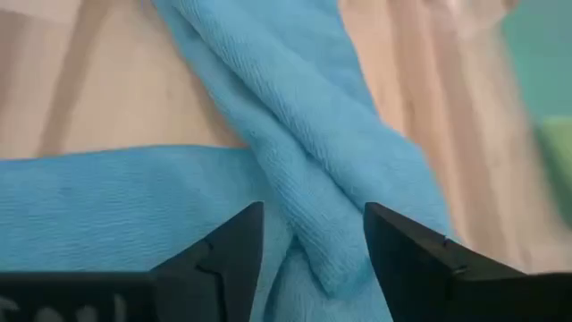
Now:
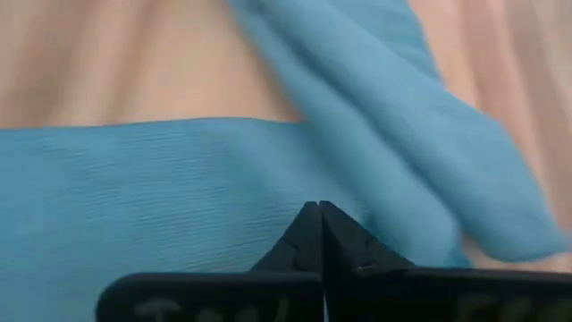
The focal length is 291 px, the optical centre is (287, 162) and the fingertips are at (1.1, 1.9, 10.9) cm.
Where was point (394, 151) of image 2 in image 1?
[321, 173]
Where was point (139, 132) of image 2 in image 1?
[75, 164]
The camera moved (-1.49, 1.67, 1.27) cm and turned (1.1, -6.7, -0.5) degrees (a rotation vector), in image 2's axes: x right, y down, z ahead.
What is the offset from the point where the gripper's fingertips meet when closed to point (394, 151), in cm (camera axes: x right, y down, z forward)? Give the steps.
Same point in image 1: (321, 173)
Lens distortion: small
Without the rotation = (321, 173) rotated by (-1.1, 6.7, 0.5) degrees = (356, 179)
Disparity in x = 356 - 394 = -38 px
Pixels from centre = 356 - 287 = 69 px
Depth = (focal length * move right - pixels from centre * move ahead) / disparity = (291 * (-1.49) - 69 * 1.27) / (-38) = (-433.59 - 87.63) / (-38) = -521.22 / (-38) = 13.7 cm
Right of the camera = (x - centre x) * depth / focal length = (394 - 287) * 13.7 / 291 = 5.0 cm
Down from the camera = (y - centre y) * depth / focal length = (151 - 162) * 13.7 / 291 = -0.5 cm
Offset = (right, down, depth) - fingertips = (5.0, -0.5, 13.7) - (1.1, 1.9, 10.9) = (3.9, -2.4, 2.8) cm
Between the fingers? no
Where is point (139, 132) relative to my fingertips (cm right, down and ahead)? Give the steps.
Same point in image 1: (75, 164)
Lens distortion: small
Without the rotation = (75, 164) rotated by (-1.1, 6.7, 0.5) degrees = (123, 168)
Disparity in y = 168 - 132 = 36 px
Pixels from centre = 168 - 162 = 6 px
Depth = (focal length * move down - pixels from centre * move ahead) / disparity = (291 * 1.67 - 6 * 1.27) / 36 = (485.97 - 7.62) / 36 = 478.35 / 36 = 13.3 cm
Right of the camera = (x - centre x) * depth / focal length = (139 - 287) * 13.3 / 291 = -6.8 cm
Down from the camera = (y - centre y) * depth / focal length = (132 - 162) * 13.3 / 291 = -1.4 cm
Offset = (right, down, depth) - fingertips = (-6.8, -1.4, 13.3) - (1.1, 1.9, 10.9) = (-7.9, -3.3, 2.4) cm
Between the fingers? no
